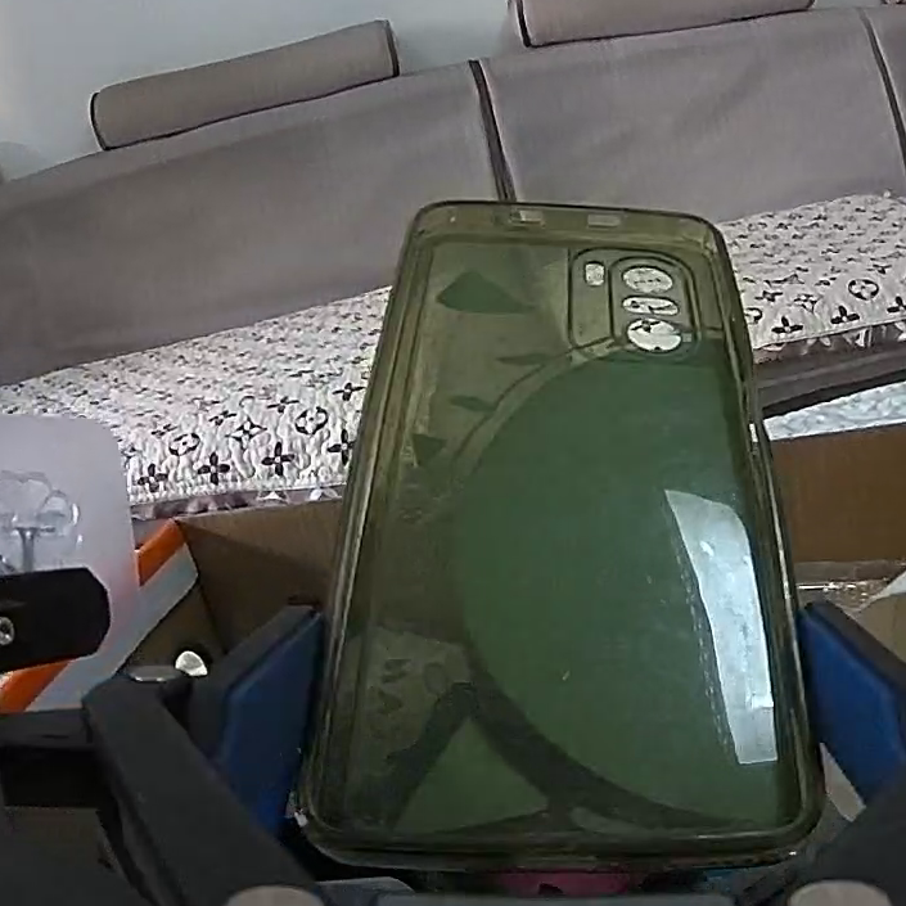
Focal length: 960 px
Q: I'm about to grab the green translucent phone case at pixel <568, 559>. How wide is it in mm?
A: approx. 58 mm
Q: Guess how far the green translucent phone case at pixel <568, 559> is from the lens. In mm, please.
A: approx. 120 mm
